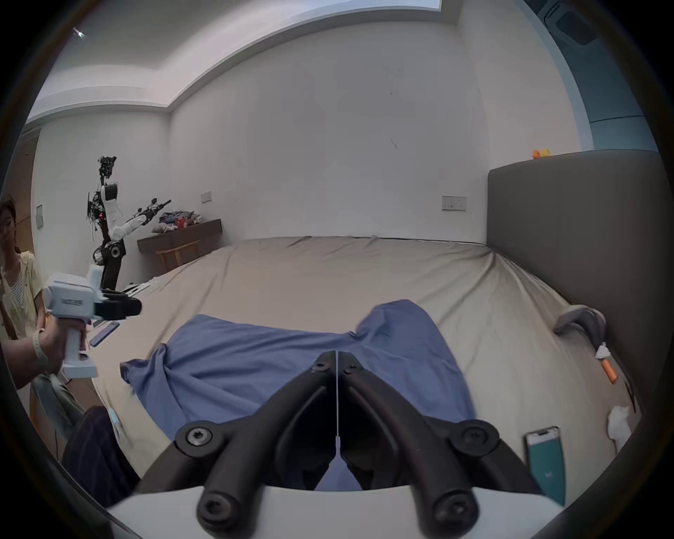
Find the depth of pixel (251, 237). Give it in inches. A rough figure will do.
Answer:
Around 65 in
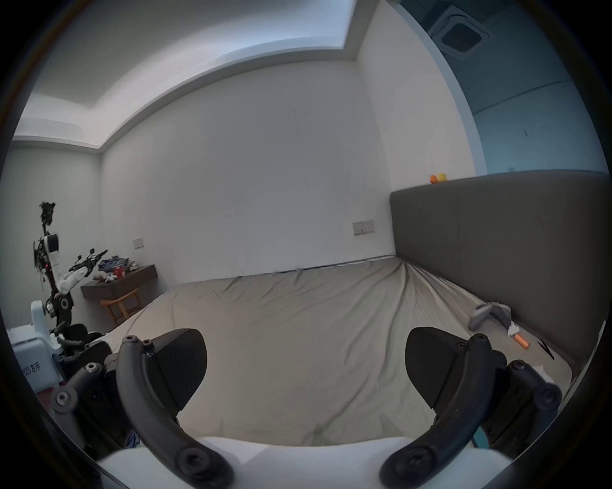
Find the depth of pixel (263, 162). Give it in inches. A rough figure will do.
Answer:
Around 49 in
